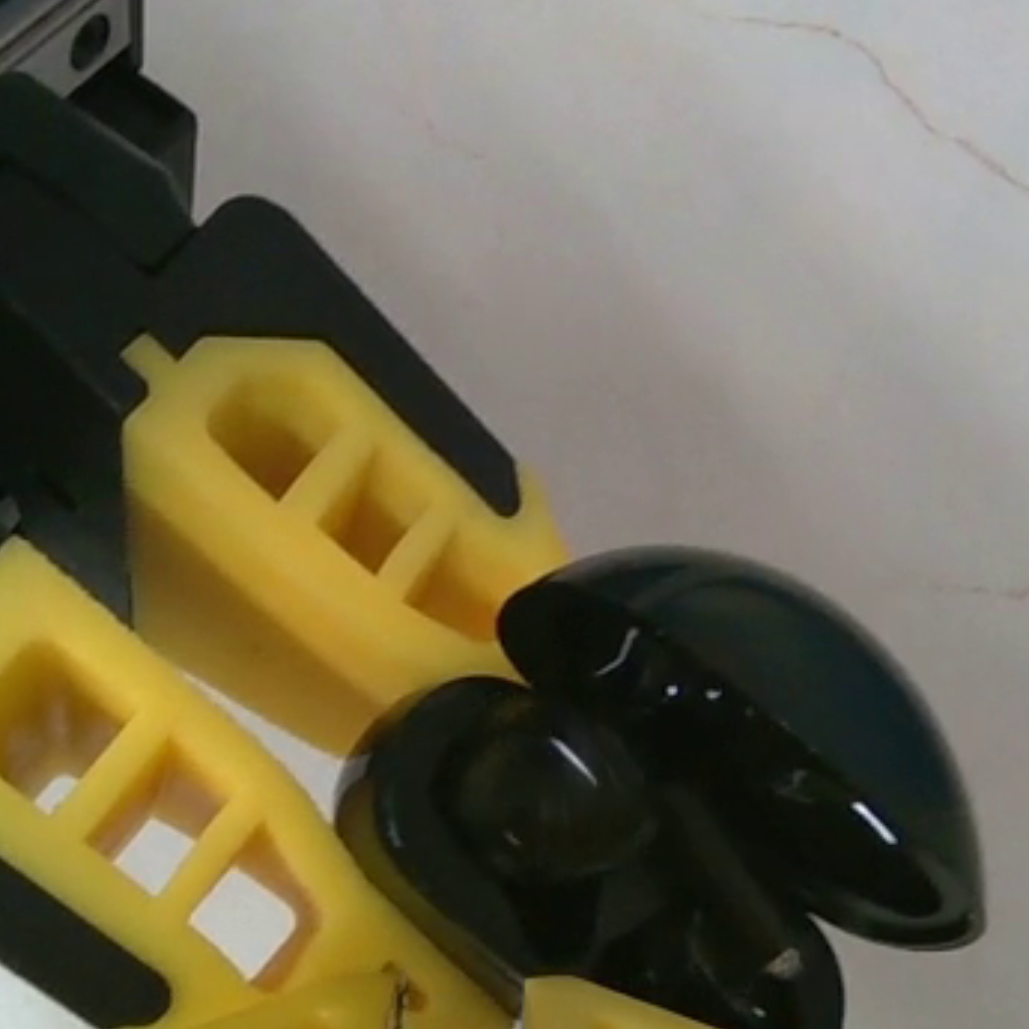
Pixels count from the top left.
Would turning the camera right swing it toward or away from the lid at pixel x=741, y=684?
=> toward
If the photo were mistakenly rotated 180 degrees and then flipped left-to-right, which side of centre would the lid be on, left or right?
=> right
